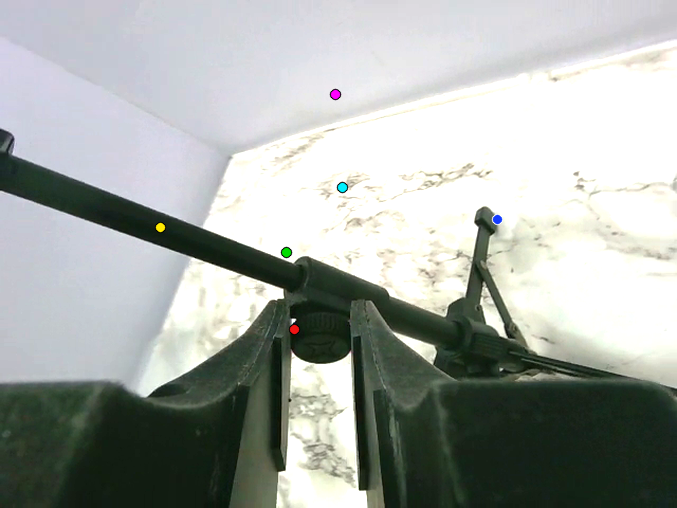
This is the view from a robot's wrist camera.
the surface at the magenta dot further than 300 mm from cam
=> Yes
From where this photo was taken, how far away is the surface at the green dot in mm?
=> Looks like 502 mm.
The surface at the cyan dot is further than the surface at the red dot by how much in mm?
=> Estimated 320 mm.
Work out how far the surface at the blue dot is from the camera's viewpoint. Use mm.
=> Estimated at 293 mm.
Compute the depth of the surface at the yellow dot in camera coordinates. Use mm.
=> It's 149 mm away.
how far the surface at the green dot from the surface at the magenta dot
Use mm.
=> Approximately 191 mm.
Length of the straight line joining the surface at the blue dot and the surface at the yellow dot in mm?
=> That's roughly 227 mm.
